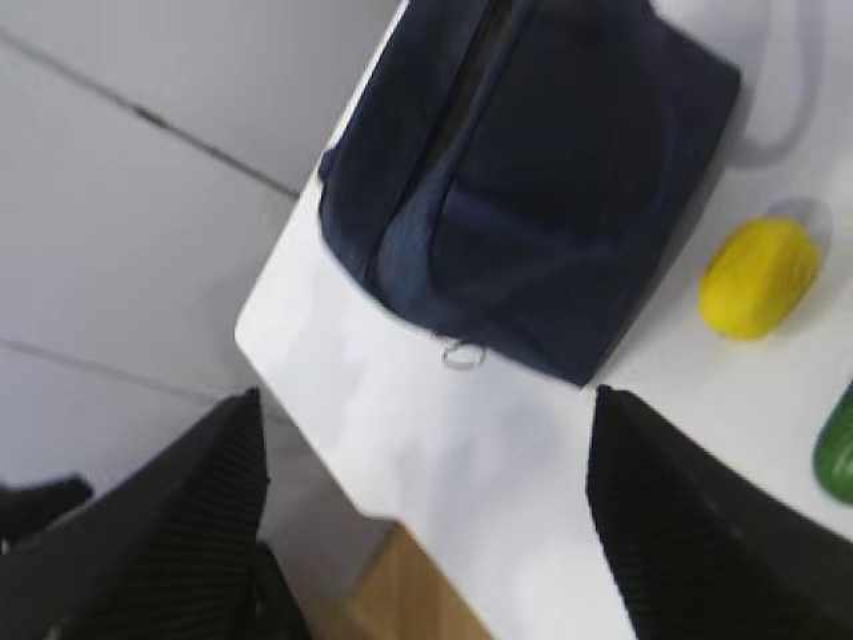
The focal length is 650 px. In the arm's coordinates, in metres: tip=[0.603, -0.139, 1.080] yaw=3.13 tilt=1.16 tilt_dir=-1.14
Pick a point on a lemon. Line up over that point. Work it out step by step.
Lemon: at (757, 276)
Going straight down, the gripper lands at: (845, 581)
Gap right in the image ≈ 0.015 m (measured in the arm's xy plane; from this camera angle, the point appears left of the landing spot)
Gap up in the image ≈ 0.134 m
Image right, in the arm's axes = (cos(yaw), sin(yaw)) = (cos(3.13), sin(3.13)) = (-1.000, 0.012)
Image up, in the arm's axes = (-sin(yaw), cos(yaw)) = (-0.012, -1.000)
Move = gap right · image right + gap up · image up = 0.015 · (-1.000, 0.012) + 0.134 · (-0.012, -1.000) = (-0.017, -0.134) m
New position = tip + move = (0.603, -0.139) + (-0.017, -0.134) = (0.586, -0.273) m
Distance to move = √((-0.017)² + (-0.134)²) = 0.135 m
Lined up before the move (within 0.02 m)? 0.135 ≥ 0.02, so no
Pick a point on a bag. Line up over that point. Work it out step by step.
Bag: at (533, 187)
Going straight down, the gripper lands at: (845, 581)
Gap right in the image ≈ -0.054 m
Gap up in the image ≈ 0.183 m
Image right, in the arm's axes = (cos(yaw), sin(yaw)) = (cos(3.13), sin(3.13)) = (-1.000, 0.012)
Image up, in the arm's axes = (-sin(yaw), cos(yaw)) = (-0.012, -1.000)
Move = gap right · image right + gap up · image up = -0.054 · (-1.000, 0.012) + 0.183 · (-0.012, -1.000) = (0.052, -0.184) m
New position = tip + move = (0.603, -0.139) + (0.052, -0.184) = (0.655, -0.323) m
Distance to move = √(0.052² + (-0.184)²) = 0.191 m
Lined up before the move (within 0.02 m)? 0.191 ≥ 0.02, so no
